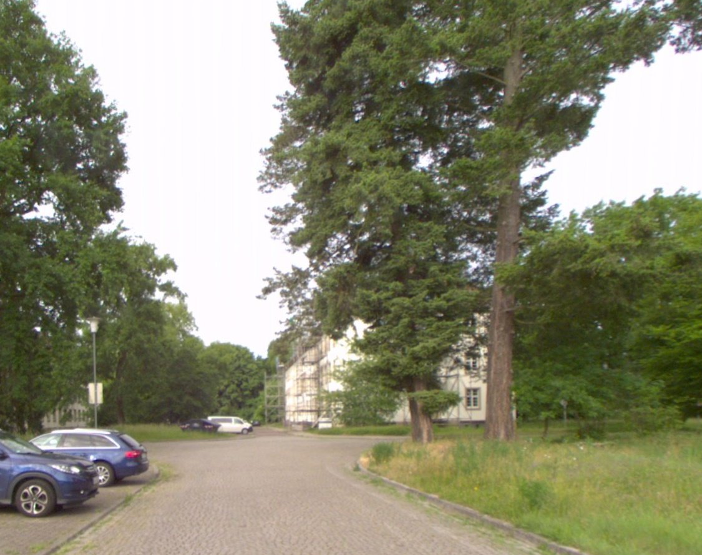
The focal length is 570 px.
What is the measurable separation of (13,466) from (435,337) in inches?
628

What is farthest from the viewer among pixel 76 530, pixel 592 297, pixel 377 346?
pixel 377 346

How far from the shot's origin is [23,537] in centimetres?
717

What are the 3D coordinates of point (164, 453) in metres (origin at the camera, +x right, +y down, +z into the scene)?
(-9.16, 8.43, 26.18)

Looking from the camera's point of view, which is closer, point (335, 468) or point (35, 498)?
point (35, 498)

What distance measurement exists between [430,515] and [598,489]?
8.66ft

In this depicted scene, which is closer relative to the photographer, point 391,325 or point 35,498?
point 35,498

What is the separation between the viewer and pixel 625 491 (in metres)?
9.54

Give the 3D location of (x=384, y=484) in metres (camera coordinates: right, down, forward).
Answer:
(0.88, 5.17, 14.25)

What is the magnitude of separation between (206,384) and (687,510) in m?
71.1

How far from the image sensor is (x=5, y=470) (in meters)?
8.11

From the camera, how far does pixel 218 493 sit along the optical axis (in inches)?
472

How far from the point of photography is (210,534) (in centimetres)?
753

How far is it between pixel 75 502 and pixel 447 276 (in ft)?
56.4

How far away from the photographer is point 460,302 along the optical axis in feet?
71.6

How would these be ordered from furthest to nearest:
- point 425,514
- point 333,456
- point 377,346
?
point 333,456, point 377,346, point 425,514

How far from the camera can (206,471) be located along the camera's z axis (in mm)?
17533

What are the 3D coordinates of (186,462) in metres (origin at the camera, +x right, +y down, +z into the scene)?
(-6.34, 7.03, 20.80)

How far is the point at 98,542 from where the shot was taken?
23.4ft

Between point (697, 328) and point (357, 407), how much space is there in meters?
28.3

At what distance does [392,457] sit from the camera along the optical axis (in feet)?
56.0

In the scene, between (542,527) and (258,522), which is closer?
(542,527)

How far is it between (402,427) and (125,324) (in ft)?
107
